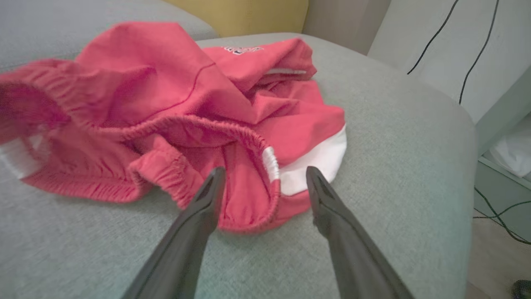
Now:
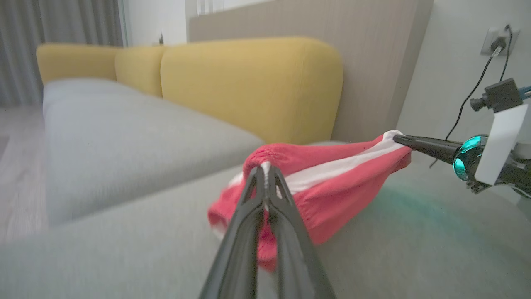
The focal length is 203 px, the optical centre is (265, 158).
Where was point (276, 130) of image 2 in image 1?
[225, 13]
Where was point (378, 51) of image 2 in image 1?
out of view
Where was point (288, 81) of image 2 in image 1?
out of view
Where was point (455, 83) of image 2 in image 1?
out of view
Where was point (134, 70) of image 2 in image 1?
out of view
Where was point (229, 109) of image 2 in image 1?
out of view
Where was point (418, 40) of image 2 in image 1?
out of view
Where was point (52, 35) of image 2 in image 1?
out of view
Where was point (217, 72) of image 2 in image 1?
out of view
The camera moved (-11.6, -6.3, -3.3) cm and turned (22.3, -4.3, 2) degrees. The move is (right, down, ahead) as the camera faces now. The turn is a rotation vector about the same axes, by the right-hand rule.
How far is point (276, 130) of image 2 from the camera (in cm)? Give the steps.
Match in image 1: (225, 13)
Lens distortion: small
With the camera's turn undone = (225, 13) rotated by (-22.3, 4.3, -2) degrees = (243, 112)
Shift in x = 243 - 276 = -33 px
Pixels from centre = 243 - 265 = -22 px
Depth = (focal length × move right - pixels from centre × move ahead) / shift = (203 × (-11.6) - (-22) × (-3.3)) / (-33) = (-2354.8 - 72.6) / (-33) = -2427.4 / (-33) = 73.6 cm
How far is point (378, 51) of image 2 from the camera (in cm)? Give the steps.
Match in image 1: out of view, so can't triangulate
Depth ≈ 73.0 cm
